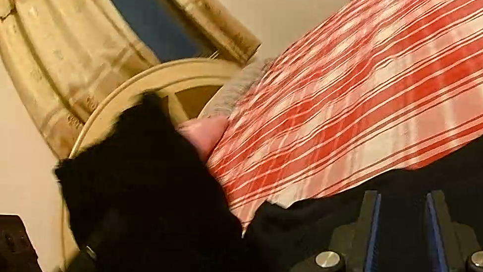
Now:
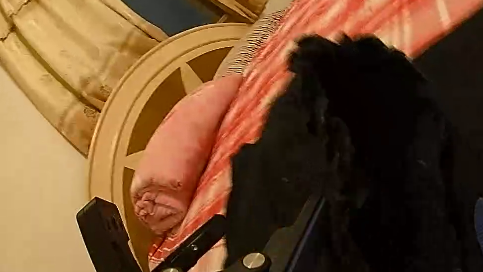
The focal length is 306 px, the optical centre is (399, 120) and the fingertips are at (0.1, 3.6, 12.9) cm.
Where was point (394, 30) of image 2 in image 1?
[398, 122]
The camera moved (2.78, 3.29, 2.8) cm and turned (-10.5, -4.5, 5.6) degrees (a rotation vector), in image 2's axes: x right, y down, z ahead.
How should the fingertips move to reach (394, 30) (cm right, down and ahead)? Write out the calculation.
Same point in image 1: (398, 122)
Lens distortion: too large to triangulate
Depth ~ 30.8 cm
Right of the camera ~ -0.5 cm
Down from the camera ~ -9.4 cm
From the fingertips = (right, down, depth) - fingertips = (-0.5, -9.4, 30.8) - (0.1, 3.6, 12.9) = (-0.6, -13.0, 17.9) cm
Between the fingers? no
